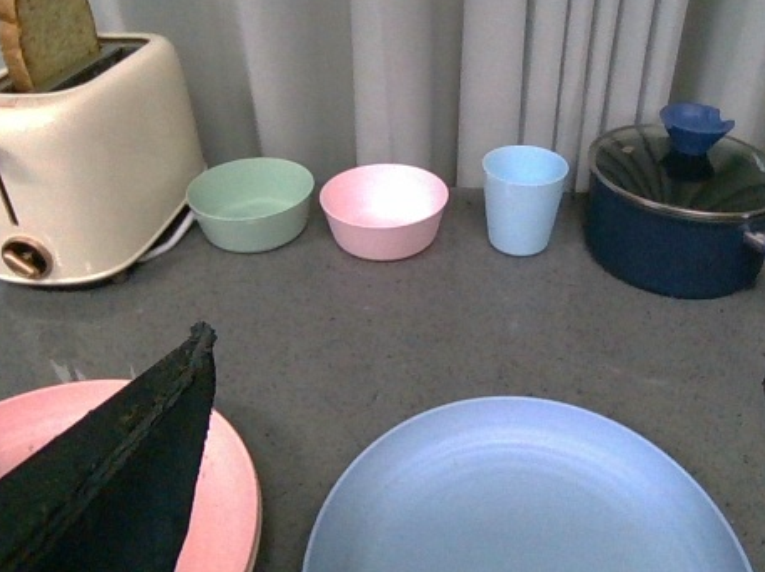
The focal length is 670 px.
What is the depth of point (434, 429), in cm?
40.7
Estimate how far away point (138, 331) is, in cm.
51.7
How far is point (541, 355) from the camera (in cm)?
50.1
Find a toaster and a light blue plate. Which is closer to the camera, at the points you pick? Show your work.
Toaster: pixel (71, 173), depth ~ 50.5 cm
Light blue plate: pixel (491, 499), depth ~ 38.5 cm
Comparison: 38.5 < 50.5
Closer to the camera: light blue plate
